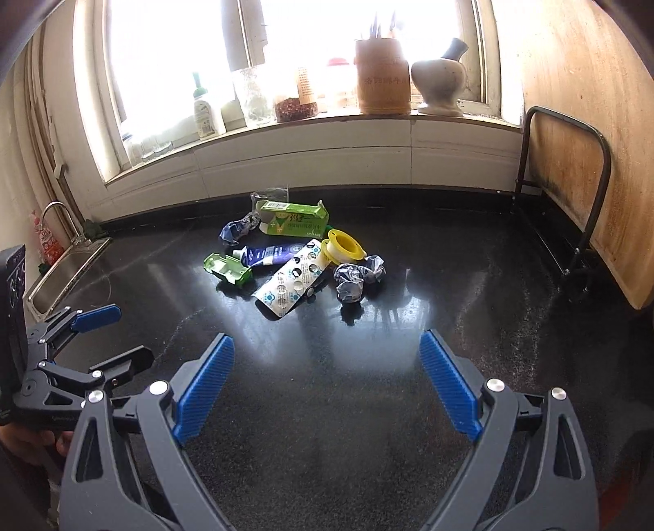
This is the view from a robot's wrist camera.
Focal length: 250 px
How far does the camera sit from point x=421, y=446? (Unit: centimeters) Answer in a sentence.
Point x=421, y=446 is at a depth of 16.1 cm.

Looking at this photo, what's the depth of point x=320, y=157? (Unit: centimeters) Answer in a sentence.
From the lens, point x=320, y=157 is about 43.3 cm away.

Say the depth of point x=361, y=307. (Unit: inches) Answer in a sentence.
Looking through the camera, point x=361, y=307 is about 11.3 in away.

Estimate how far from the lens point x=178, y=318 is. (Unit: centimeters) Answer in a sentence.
The camera sees point x=178, y=318 at a depth of 30.7 cm.

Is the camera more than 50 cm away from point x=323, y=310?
nope

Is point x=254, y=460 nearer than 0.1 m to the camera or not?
nope

